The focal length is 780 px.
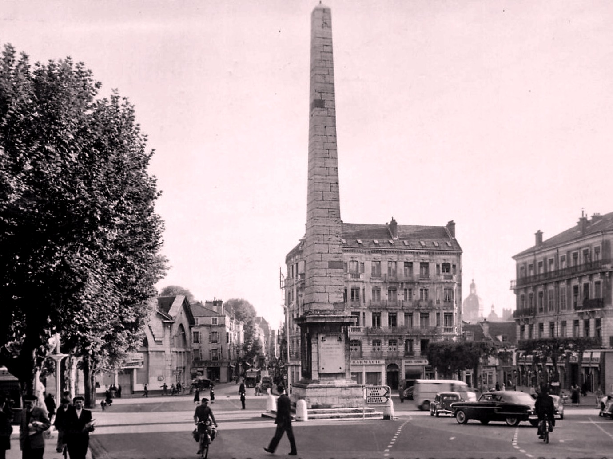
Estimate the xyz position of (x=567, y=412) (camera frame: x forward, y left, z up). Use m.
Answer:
(36.55, -12.32, -8.66)

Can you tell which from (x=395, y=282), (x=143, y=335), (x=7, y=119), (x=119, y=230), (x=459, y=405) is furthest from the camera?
(x=395, y=282)

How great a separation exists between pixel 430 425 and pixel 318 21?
1505 centimetres

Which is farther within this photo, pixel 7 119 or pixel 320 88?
pixel 320 88

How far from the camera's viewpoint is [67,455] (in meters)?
18.6

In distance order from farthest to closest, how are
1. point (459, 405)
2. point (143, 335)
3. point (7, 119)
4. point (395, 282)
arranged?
point (395, 282), point (143, 335), point (459, 405), point (7, 119)

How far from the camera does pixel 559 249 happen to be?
3727 cm

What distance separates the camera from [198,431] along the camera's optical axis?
1770 centimetres

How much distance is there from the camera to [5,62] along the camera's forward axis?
1996cm

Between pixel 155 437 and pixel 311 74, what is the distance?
14.2 meters

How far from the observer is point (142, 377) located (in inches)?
2577

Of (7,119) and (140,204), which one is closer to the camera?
(7,119)

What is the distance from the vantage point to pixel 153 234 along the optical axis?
29.0m

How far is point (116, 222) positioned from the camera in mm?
22347

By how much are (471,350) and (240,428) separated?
1521 inches

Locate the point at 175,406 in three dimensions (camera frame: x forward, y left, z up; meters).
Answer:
(45.33, 7.66, -10.32)

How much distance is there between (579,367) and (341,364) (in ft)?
86.1

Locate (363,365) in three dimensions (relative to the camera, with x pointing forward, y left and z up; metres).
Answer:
(66.03, -4.86, -11.58)

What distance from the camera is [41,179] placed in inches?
802

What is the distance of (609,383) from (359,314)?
2583 cm

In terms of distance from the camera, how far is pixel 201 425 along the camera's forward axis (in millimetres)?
17562

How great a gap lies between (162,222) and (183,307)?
1570 inches
